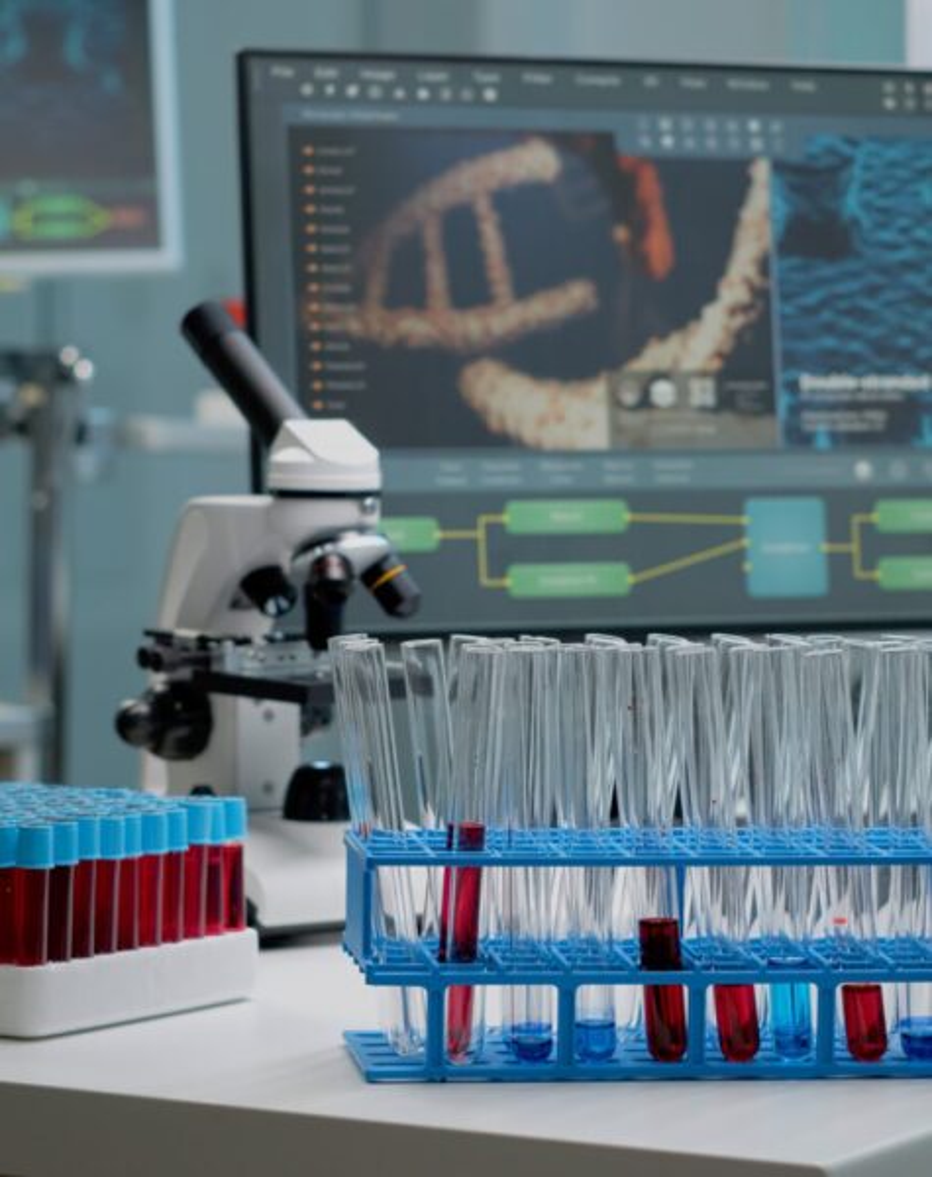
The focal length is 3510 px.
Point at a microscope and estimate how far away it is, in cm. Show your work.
Position in the image: (246, 650)
Edges: (222, 308), (258, 926)
Apparent size = sqrt((258 - 222)^2 + (926 - 308)^2) = 619 px
True size ≈ 34.3 cm
Distance = focal length * true size / apparent size = 3510 * 34.3 / 619 = 194.5 cm
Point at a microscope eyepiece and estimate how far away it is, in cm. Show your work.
Position in the image: (240, 369)
Edges: (193, 308), (281, 424)
Apparent size = sqrt((281 - 193)^2 + (424 - 308)^2) = 146 px
True size ≈ 8.2 cm
Distance = focal length * true size / apparent size = 3510 * 8.2 / 146 = 197.1 cm
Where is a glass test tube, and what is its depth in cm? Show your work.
Position in the image: (469, 836)
Edges: (458, 1060), (485, 644)
Apparent size = sqrt((485 - 458)^2 + (1060 - 644)^2) = 417 px
True size ≈ 18.8 cm
Distance = focal length * true size / apparent size = 3510 * 18.8 / 417 = 158.2 cm
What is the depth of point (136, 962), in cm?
166.6
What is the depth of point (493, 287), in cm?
206.5
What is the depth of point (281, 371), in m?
2.033
